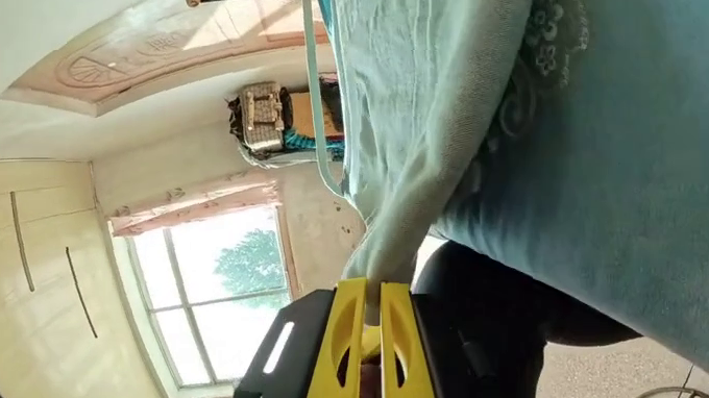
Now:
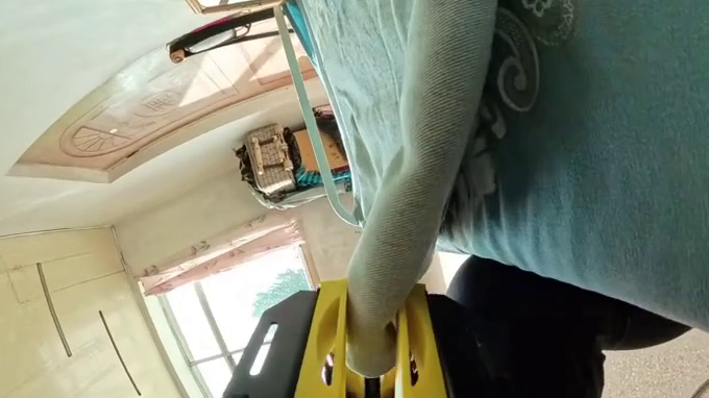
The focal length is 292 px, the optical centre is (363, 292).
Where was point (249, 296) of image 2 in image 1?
[215, 250]
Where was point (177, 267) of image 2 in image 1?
[149, 211]
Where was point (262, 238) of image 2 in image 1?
[239, 193]
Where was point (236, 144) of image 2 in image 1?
[229, 95]
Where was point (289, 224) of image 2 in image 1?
[268, 184]
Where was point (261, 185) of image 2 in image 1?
[248, 141]
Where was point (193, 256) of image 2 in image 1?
[167, 202]
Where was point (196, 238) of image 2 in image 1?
[173, 184]
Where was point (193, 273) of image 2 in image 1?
[164, 219]
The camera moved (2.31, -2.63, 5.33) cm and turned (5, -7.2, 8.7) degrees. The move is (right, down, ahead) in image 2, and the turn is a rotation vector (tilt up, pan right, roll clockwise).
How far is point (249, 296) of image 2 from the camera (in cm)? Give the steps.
Same point in image 1: (215, 250)
Lens distortion: too large to triangulate
Depth by eye ≈ 350.1 cm
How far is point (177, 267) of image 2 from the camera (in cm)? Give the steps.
Same point in image 1: (149, 211)
Lens distortion: too large to triangulate
Depth by eye ≈ 308.8 cm
